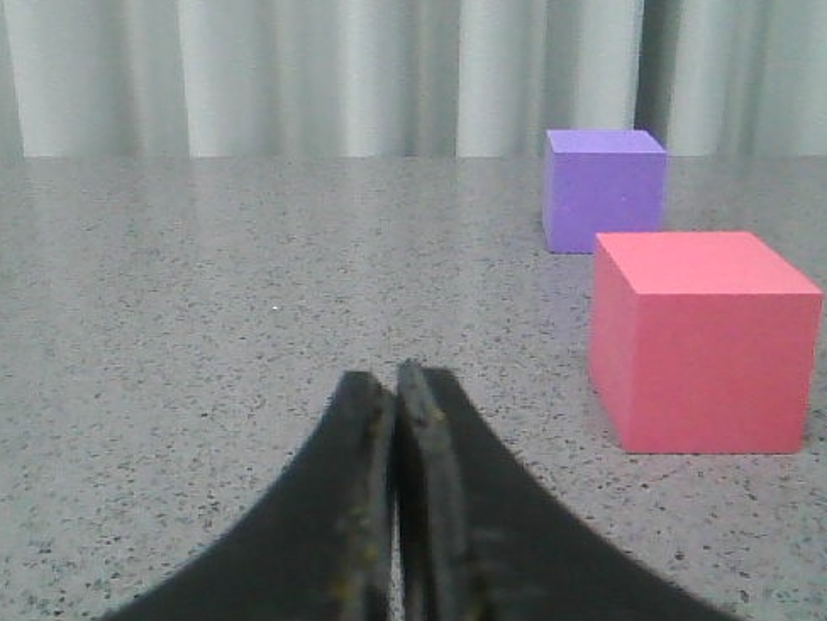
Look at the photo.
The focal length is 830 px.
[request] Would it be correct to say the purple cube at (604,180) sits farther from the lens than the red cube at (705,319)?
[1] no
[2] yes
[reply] 2
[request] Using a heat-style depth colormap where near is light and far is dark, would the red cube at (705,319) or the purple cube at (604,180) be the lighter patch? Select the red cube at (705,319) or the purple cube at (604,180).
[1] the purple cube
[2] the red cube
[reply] 2
